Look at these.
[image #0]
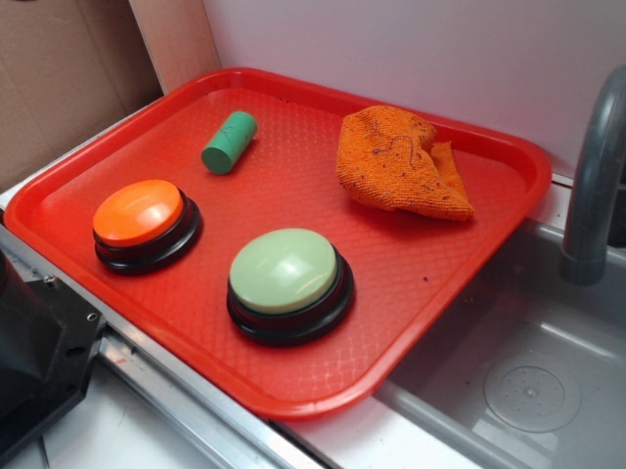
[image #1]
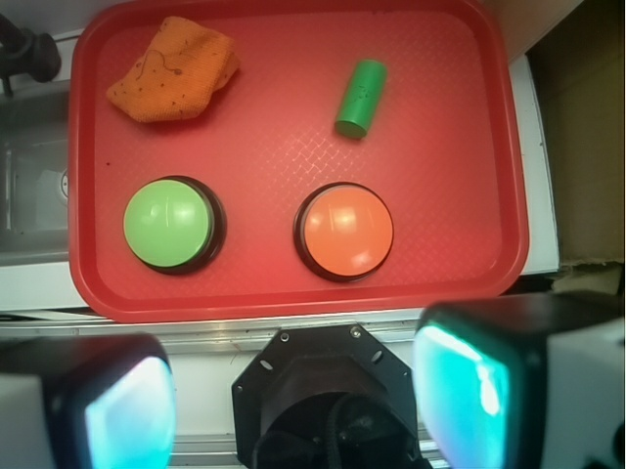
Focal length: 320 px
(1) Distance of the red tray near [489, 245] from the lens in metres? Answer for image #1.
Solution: 0.294
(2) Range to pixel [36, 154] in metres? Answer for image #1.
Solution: 0.306
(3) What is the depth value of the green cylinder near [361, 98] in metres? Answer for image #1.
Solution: 0.276
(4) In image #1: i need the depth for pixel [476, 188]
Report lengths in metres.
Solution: 0.296
